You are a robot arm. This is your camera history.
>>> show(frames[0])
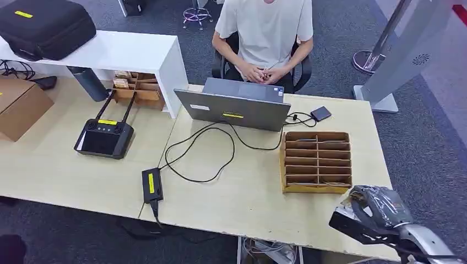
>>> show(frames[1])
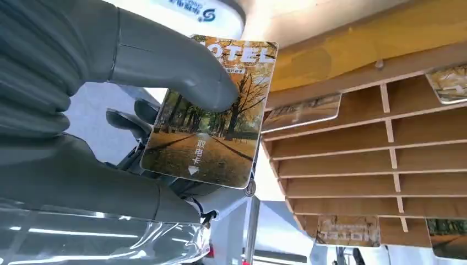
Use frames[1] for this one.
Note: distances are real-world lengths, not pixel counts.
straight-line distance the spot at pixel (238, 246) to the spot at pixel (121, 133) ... 155 cm
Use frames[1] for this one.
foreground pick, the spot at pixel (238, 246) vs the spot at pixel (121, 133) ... the spot at pixel (238, 246)
